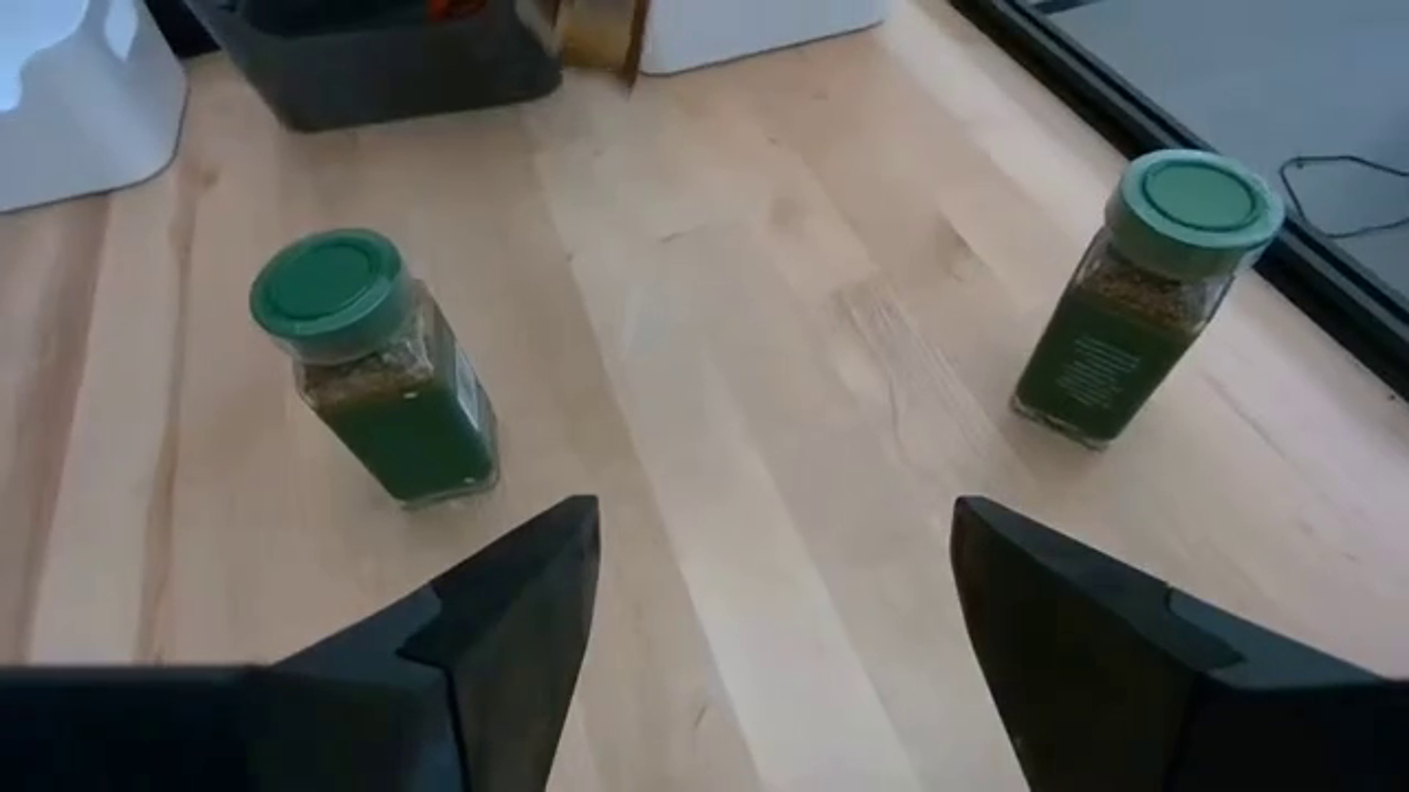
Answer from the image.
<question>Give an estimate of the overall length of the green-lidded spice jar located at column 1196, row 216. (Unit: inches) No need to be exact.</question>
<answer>The span of the green-lidded spice jar located at column 1196, row 216 along its longest direction is 4 inches.</answer>
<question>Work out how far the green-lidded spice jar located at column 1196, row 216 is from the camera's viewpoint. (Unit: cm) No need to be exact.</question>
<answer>From where the picture was taken, the green-lidded spice jar located at column 1196, row 216 is about 20 centimetres away.</answer>
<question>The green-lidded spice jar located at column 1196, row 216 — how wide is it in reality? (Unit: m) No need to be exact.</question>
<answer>The physical width of the green-lidded spice jar located at column 1196, row 216 comes out to 0.04 metres.</answer>
